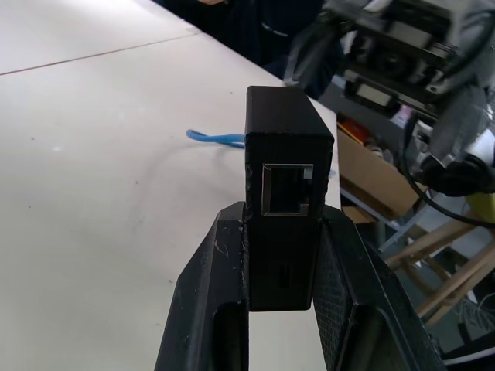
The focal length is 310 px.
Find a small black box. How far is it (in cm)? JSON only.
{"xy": [289, 141], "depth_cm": 7.3}
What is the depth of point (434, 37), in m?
0.141
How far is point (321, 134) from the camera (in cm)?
7.3
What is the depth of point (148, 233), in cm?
22.7
